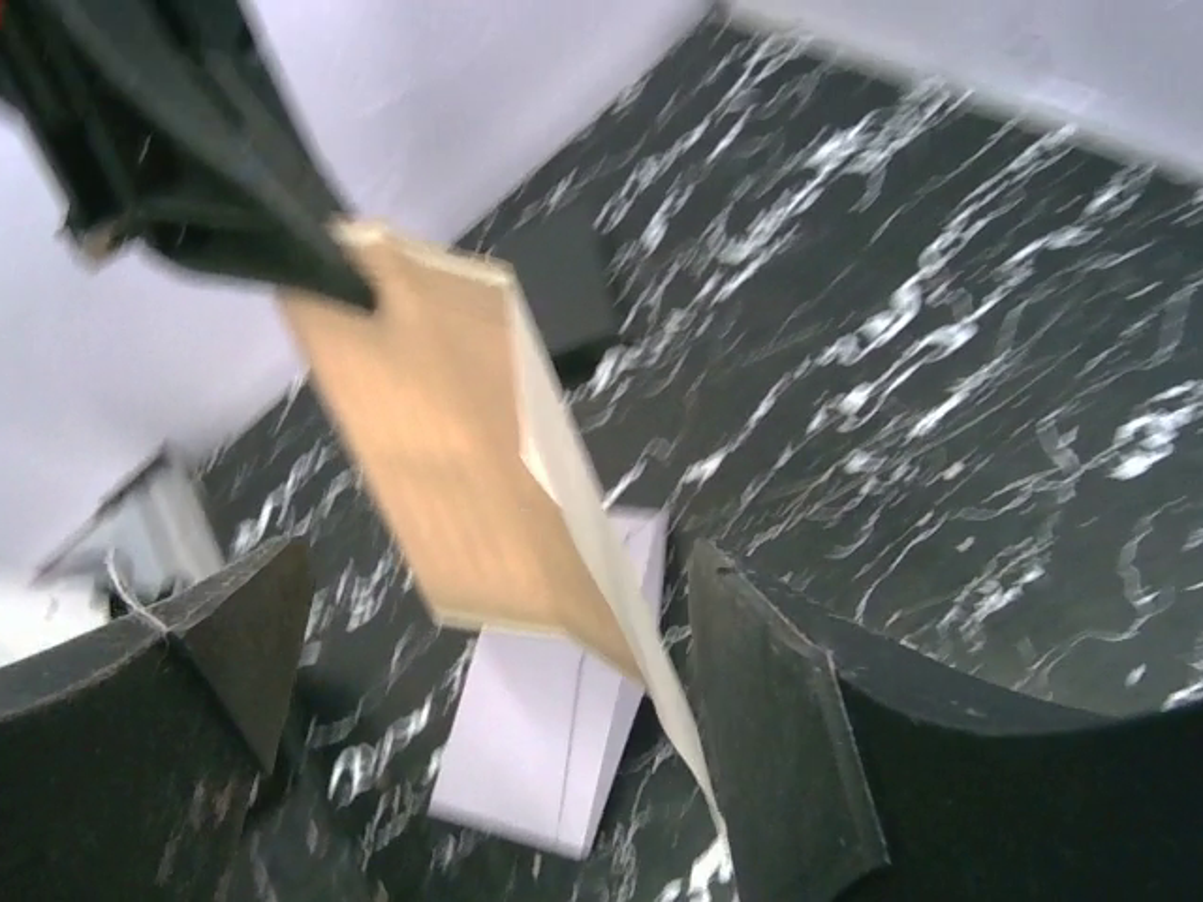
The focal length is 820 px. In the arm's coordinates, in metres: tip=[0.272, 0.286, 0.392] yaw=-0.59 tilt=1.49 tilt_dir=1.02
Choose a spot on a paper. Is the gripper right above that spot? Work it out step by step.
Paper: pixel (438, 393)
Where the gripper would land: (814, 858)
Error right in the picture ~ -0.049 m
Error up in the picture ~ 0.095 m
Picture right, in the arm's axes = (cos(yaw), sin(yaw)) = (cos(-0.59), sin(-0.59)) = (0.831, -0.556)
Picture up, in the arm's axes = (-sin(yaw), cos(yaw)) = (0.556, 0.831)
Move = error right * picture right + error up * picture up = -0.049 * (0.831, -0.556) + 0.095 * (0.556, 0.831) = (0.012, 0.106) m
Target = tip + move = (0.272, 0.286) + (0.012, 0.106) = (0.284, 0.392) m
Length of the move = sqrt(0.012**2 + 0.106**2) = 0.107 m
Lined up (within 0.02 m)? 0.107 >= 0.02, so no
